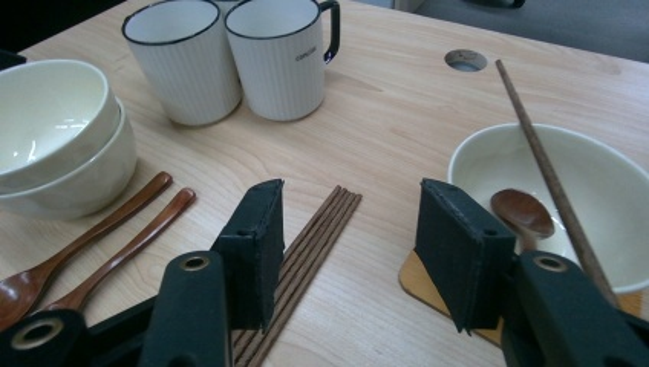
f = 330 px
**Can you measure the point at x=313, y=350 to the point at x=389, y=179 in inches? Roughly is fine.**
6

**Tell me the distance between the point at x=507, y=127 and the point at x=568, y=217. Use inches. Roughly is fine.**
3

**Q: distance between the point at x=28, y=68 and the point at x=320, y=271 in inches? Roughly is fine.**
11

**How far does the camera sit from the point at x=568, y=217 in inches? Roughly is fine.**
7

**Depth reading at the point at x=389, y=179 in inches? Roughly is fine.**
12

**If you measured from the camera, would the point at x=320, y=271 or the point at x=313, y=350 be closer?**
point at x=313, y=350

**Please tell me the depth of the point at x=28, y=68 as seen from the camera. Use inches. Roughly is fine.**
11

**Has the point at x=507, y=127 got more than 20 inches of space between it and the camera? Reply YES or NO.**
NO.

